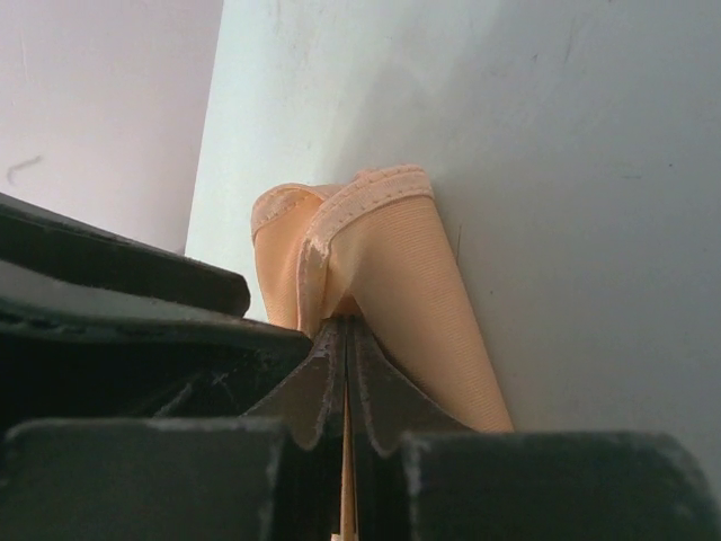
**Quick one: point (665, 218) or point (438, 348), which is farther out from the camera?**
Point (438, 348)

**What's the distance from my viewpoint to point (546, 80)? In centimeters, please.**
About 9.0 centimetres

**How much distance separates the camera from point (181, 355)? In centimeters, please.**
About 8.5 centimetres

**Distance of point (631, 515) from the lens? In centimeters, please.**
About 3.0 centimetres

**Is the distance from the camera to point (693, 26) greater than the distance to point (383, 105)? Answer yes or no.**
No

